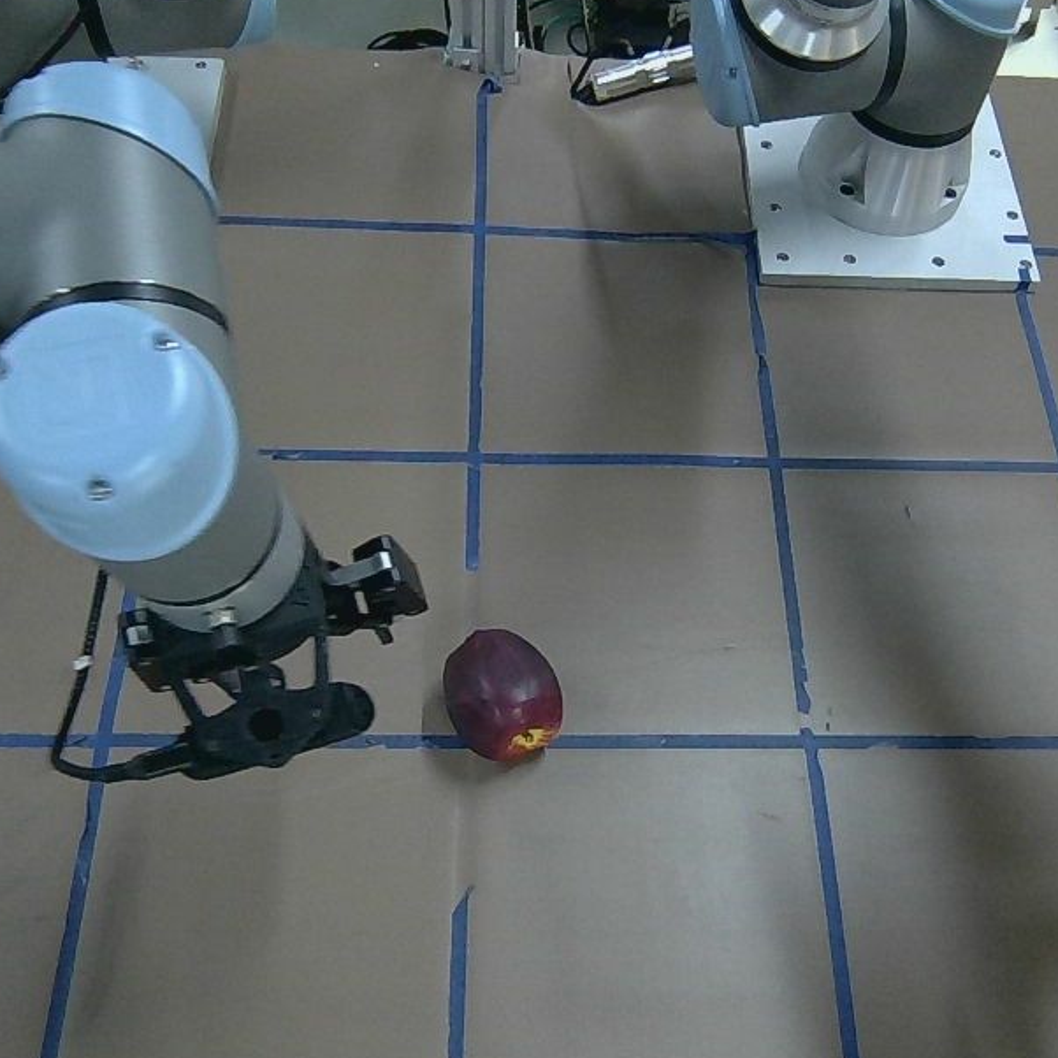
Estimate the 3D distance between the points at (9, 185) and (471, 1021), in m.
0.548
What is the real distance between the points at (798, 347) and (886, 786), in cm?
38.9
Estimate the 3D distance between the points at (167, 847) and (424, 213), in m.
0.593
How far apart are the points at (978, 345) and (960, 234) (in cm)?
11.8
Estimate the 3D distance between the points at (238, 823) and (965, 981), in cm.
48.8
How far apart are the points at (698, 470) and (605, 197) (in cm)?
30.0
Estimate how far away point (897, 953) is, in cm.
79.6
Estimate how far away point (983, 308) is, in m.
1.082
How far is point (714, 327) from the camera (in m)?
1.048
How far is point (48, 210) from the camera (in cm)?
44.1
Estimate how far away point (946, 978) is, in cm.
79.1
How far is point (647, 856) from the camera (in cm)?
82.0
